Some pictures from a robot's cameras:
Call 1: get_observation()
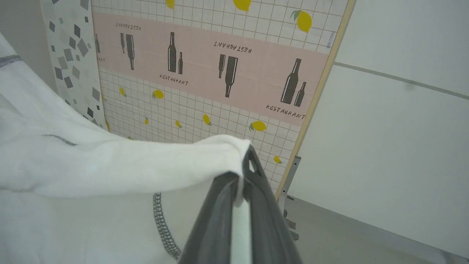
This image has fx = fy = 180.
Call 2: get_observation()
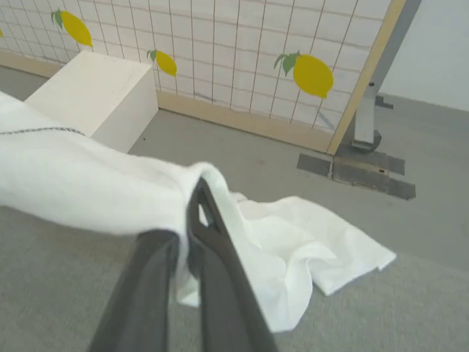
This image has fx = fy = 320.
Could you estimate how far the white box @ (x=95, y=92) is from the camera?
The camera is 698 millimeters from the white box @ (x=95, y=92).
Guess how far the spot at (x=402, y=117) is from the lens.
The spot at (x=402, y=117) sits about 889 millimeters away.
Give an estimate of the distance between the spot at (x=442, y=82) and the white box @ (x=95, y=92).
789 millimeters
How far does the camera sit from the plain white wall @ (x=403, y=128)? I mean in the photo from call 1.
Depth: 771 millimeters.
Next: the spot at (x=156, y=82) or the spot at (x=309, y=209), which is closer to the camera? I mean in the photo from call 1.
I'd say the spot at (x=156, y=82).
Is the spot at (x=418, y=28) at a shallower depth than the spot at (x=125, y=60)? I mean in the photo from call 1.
Yes.
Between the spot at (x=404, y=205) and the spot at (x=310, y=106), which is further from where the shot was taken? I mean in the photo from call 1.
the spot at (x=404, y=205)
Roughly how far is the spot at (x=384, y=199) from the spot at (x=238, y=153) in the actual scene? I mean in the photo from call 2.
Around 324 millimeters, point to point.
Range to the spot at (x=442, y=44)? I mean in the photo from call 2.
Somewhere near 719 millimeters.
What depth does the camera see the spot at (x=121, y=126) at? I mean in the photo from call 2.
The spot at (x=121, y=126) sits about 720 millimeters away.
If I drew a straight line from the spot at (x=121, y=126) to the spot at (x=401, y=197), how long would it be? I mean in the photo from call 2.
approx 630 millimeters
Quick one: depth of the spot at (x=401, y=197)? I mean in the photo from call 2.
That's 748 millimeters.
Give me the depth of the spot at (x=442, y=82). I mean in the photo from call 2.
About 783 millimeters from the camera.
